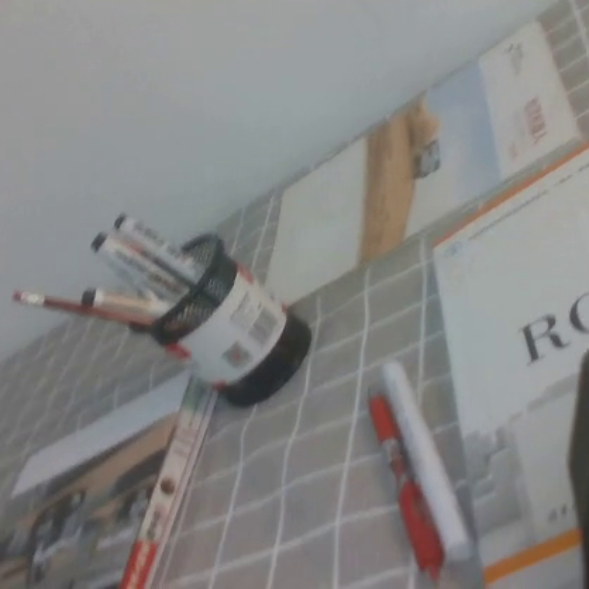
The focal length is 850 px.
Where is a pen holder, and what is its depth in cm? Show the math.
Position in the image: (228, 329)
Edge pixels: (184, 364), (261, 286)
Span in the image = sqrt((261 - 184)**2 + (364 - 286)**2) = 110 px
True span ~ 7.6 cm
Depth = focal length * true span / span in the image = 850 * 7.6 / 110 = 58.7 cm
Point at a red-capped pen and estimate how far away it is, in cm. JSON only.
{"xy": [426, 540], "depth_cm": 39.0}
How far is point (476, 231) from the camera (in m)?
0.530
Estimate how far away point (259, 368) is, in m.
0.590
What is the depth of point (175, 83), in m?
0.812
